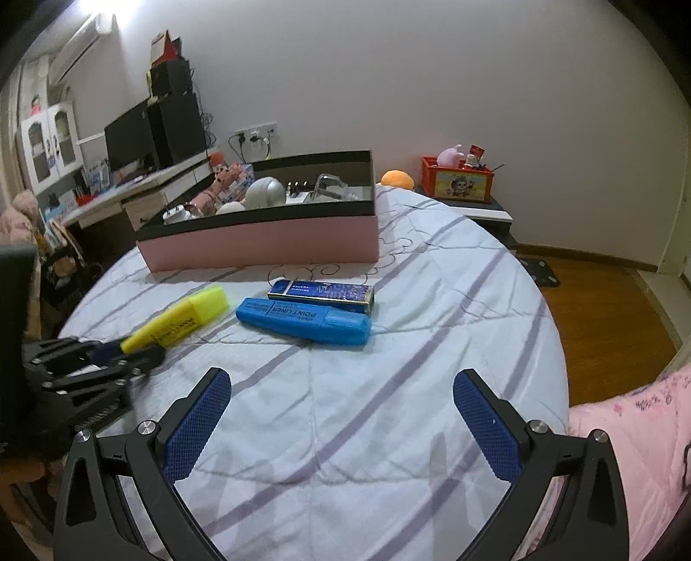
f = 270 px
The gripper is over the blue highlighter seen at (322, 324) and must go to the yellow highlighter seen at (207, 304). Which way across the image should it move, right or left?
=> left
When the yellow highlighter seen at (207, 304) is pulled away from the blue highlighter seen at (322, 324), which side of the yellow highlighter seen at (207, 304) goes first, left or right?
=> left
